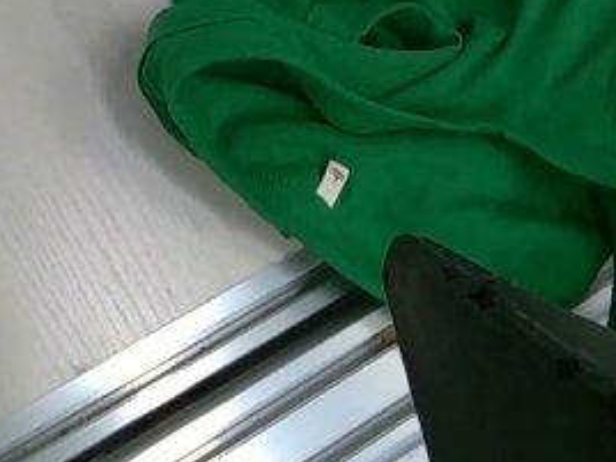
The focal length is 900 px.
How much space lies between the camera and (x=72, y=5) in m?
0.373

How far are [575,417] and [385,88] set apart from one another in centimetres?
31.3

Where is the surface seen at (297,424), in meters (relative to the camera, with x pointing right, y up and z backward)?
(-0.006, -0.082, -0.398)

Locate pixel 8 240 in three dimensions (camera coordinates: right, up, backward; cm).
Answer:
(-12.2, -0.4, -35.5)

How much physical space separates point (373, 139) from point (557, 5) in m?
0.122

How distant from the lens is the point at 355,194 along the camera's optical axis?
1.296 feet

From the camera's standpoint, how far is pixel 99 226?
0.371 m

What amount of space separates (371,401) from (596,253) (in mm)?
125

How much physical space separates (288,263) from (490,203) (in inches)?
3.86

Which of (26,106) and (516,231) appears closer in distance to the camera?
(26,106)

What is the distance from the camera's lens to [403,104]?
1.318 ft

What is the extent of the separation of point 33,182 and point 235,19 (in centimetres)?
10.8

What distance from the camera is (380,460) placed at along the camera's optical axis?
0.411 metres

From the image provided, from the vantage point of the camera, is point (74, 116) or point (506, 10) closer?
point (74, 116)

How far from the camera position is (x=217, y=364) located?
1.275ft

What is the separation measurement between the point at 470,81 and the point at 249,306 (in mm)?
142

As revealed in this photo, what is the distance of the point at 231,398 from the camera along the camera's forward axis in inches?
15.28

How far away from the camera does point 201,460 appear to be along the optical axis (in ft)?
1.248

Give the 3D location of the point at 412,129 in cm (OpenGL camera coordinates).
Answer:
(4.4, 4.5, -40.4)

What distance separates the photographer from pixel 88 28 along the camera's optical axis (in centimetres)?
37.5
